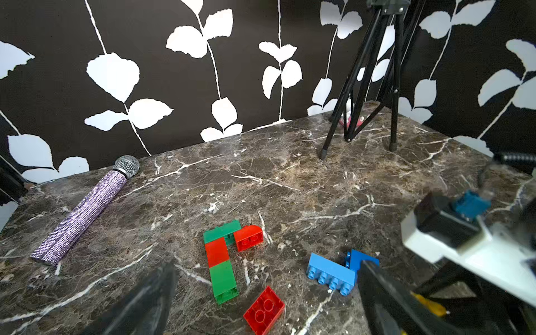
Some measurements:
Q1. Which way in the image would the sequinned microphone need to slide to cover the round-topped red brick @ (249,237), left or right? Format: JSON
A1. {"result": "right"}

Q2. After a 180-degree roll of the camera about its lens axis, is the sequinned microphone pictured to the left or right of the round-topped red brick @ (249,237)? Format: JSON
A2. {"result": "right"}

